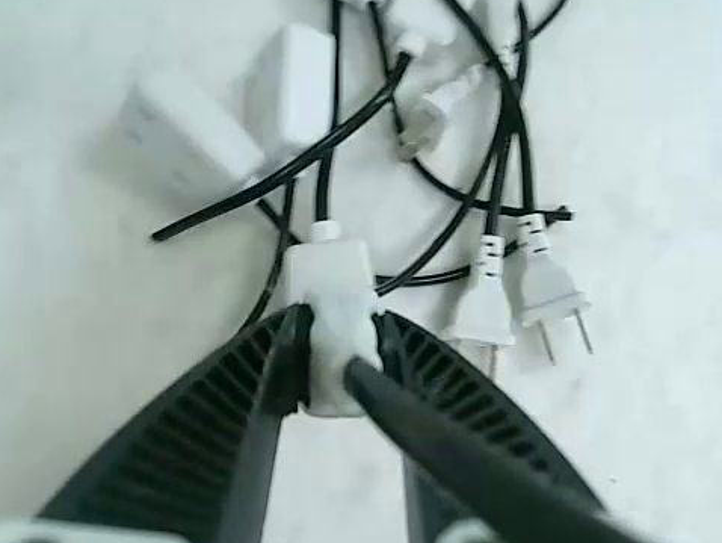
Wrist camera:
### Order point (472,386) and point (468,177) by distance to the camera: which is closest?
Point (472,386)

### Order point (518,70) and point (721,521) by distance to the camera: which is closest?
Point (721,521)

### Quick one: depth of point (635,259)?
Approx. 254 millimetres

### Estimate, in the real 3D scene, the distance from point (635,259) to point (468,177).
Approx. 69 millimetres

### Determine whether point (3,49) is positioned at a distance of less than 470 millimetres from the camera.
Yep

